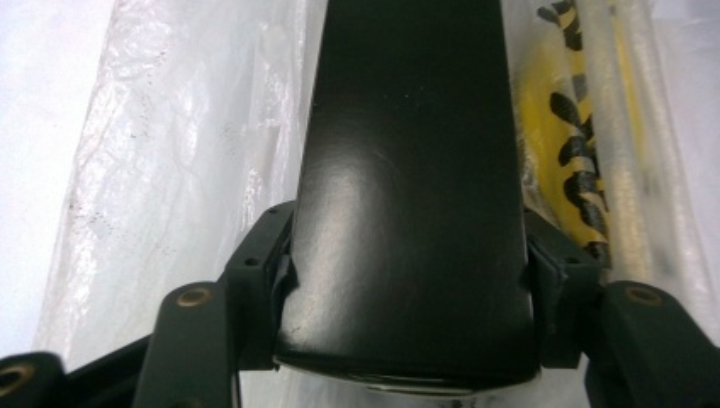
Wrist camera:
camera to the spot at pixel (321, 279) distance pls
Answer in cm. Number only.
7.4
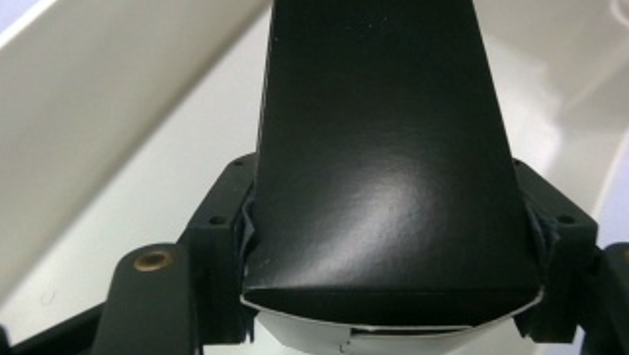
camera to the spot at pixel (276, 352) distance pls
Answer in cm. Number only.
18.0
